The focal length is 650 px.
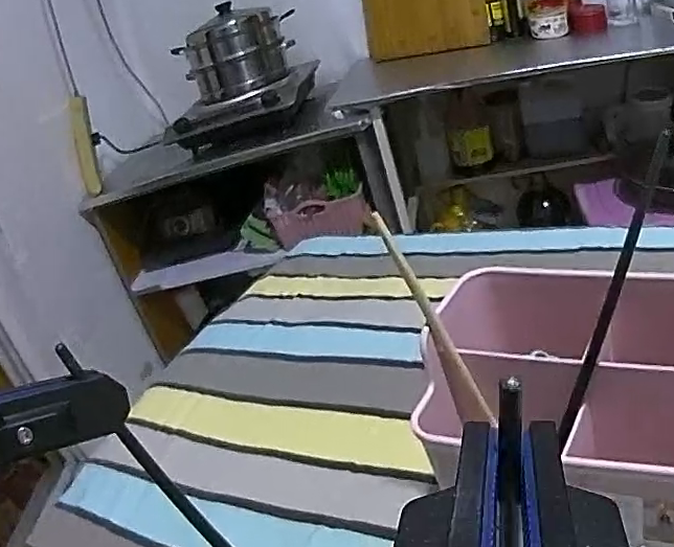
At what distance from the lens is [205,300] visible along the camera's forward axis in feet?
5.79

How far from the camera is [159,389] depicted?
589mm

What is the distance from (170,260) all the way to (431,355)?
1.41 m

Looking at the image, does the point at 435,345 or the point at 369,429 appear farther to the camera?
the point at 369,429

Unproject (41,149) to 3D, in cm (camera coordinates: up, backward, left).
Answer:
(27.9, -137.0, 70.1)

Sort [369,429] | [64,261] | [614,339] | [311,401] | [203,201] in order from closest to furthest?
[614,339], [369,429], [311,401], [64,261], [203,201]

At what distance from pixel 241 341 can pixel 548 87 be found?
124.1 centimetres

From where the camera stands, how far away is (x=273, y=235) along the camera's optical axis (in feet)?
4.95

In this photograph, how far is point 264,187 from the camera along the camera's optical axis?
1572 millimetres

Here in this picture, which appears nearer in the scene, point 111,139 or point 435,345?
point 435,345

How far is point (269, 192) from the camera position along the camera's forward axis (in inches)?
59.18

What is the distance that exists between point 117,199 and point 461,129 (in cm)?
87.4

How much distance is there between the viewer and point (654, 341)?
0.938 ft

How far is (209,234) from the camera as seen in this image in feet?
5.30

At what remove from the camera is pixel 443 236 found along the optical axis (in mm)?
709

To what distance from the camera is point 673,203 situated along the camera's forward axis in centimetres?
130.5

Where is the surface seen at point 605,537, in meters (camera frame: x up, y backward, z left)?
(-0.038, -0.080, -0.036)

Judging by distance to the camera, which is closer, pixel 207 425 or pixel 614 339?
pixel 614 339

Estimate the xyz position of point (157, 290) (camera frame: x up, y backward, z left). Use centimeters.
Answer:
(-4.0, -159.3, 45.8)

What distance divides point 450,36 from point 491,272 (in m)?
1.39

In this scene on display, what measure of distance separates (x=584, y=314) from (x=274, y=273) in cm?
48.4

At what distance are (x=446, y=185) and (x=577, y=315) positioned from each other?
4.553ft

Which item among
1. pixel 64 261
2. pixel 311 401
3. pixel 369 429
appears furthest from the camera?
pixel 64 261
